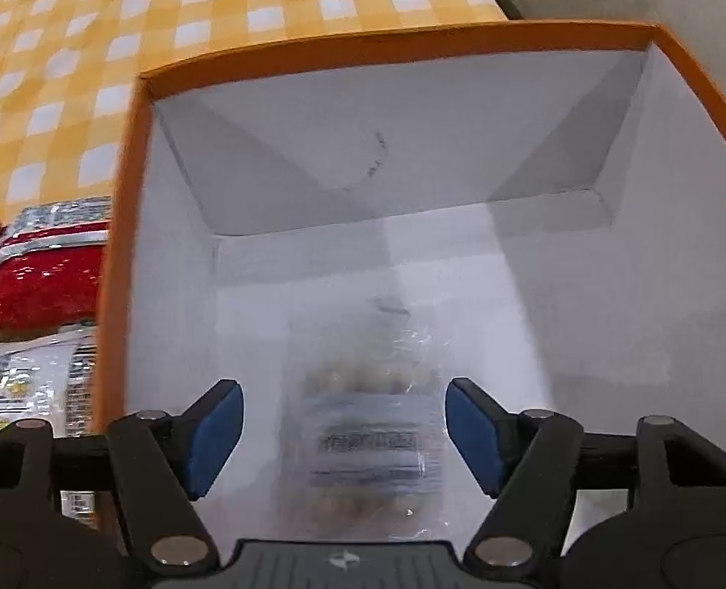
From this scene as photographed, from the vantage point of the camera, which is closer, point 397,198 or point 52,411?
point 52,411

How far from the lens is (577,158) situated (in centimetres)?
25.5

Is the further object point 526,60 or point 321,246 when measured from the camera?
point 321,246

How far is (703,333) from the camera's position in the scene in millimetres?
200

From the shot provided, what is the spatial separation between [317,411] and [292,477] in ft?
0.102

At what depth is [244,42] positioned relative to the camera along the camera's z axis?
0.357 m

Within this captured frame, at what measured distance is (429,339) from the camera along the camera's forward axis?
249 millimetres

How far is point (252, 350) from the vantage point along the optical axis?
24.8 cm

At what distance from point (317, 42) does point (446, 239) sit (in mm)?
122

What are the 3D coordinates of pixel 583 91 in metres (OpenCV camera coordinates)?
(0.098, -0.087, 0.216)

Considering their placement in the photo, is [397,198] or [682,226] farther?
[397,198]

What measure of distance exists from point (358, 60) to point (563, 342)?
155 millimetres

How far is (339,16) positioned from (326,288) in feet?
0.740

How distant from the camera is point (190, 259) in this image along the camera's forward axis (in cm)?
22.5

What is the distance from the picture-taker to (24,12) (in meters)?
0.414

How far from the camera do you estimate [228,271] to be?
266 mm

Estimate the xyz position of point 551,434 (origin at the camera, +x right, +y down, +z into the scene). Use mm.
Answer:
(34, 25, 93)

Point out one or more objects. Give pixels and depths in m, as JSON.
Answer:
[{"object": "red packet", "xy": [38, 291], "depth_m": 0.231}, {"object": "white packet", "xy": [38, 380], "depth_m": 0.195}, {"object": "orange-rimmed white box", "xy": [490, 37], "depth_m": 0.189}]
